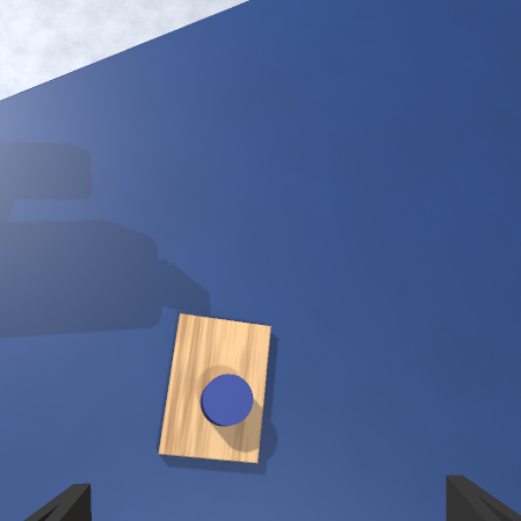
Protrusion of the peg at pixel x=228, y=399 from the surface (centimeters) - 1.7 cm
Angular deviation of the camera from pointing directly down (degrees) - 22 deg
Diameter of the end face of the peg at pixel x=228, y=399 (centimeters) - 2.9 cm
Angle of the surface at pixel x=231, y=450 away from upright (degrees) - 90 deg
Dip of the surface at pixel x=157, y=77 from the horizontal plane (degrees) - 0 deg
